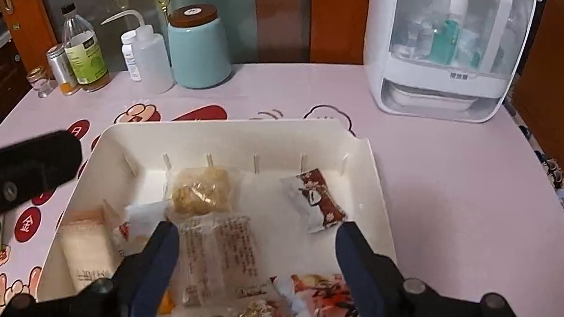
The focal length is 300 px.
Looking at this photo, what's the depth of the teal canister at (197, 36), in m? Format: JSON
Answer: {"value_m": 0.466}
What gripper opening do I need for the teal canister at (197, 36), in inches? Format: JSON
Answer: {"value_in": 4.0}
